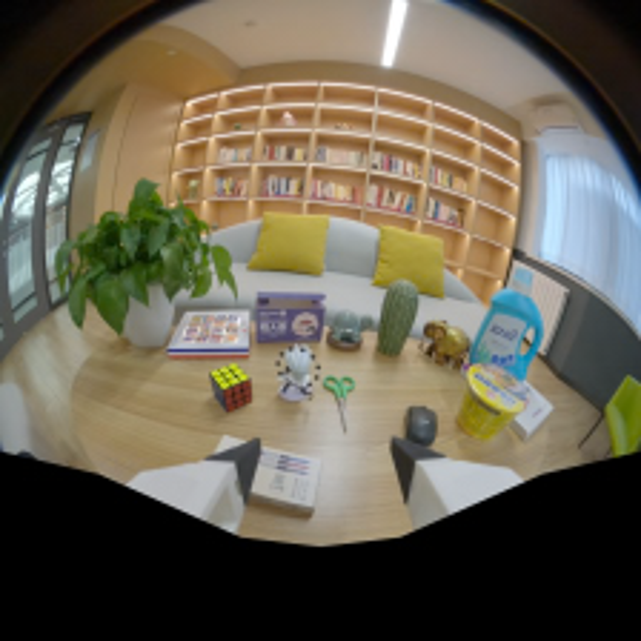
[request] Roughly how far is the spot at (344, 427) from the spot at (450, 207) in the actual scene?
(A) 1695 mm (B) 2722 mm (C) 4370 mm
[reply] (B) 2722 mm
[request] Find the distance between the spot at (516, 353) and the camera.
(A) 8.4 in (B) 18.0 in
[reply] (B) 18.0 in
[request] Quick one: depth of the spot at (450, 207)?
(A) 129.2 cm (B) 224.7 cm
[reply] (B) 224.7 cm
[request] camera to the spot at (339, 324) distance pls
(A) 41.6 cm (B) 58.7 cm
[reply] (B) 58.7 cm
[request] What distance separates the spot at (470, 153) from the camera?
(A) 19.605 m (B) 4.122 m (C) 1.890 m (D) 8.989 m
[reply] (C) 1.890 m
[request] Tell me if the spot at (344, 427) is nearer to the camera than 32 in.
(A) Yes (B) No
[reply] (A) Yes
